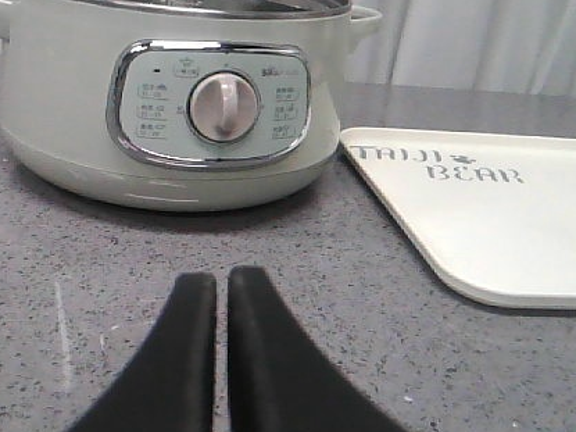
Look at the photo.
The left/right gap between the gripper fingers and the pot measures 16 mm left.
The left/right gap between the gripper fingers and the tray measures 221 mm right.
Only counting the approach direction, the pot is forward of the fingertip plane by 264 mm.
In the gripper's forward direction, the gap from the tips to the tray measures 320 mm.
